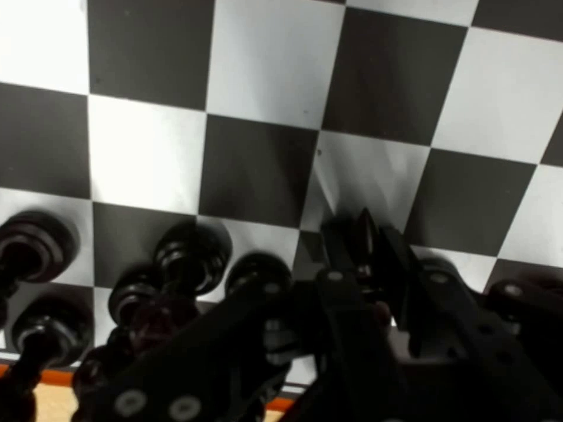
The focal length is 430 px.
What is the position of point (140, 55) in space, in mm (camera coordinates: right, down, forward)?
(-46, -50, 140)

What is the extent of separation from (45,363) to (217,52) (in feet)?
0.448

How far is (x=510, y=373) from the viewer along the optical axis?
0.081 metres

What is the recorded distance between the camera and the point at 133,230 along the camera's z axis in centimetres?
16.8

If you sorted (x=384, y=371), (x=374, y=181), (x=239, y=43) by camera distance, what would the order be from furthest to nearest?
(x=374, y=181), (x=239, y=43), (x=384, y=371)

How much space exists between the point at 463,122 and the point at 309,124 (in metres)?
0.053

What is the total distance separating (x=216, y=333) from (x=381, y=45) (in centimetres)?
10.2

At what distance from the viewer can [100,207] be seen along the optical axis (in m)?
0.164

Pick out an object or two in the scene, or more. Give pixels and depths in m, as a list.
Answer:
- chessboard [262,163]: 0.156 m

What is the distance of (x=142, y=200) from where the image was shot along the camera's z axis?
0.163 meters

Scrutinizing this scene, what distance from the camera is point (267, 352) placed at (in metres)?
0.121

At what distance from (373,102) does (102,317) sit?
0.142m

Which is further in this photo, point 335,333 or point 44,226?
point 44,226

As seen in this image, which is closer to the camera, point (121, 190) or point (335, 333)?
point (335, 333)

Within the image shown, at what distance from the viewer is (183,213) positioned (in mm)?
165

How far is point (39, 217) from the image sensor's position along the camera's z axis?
163 mm

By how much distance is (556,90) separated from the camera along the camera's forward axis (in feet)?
0.472

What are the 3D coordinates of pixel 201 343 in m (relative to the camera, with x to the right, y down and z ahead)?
(-0.018, 0.030, 0.097)
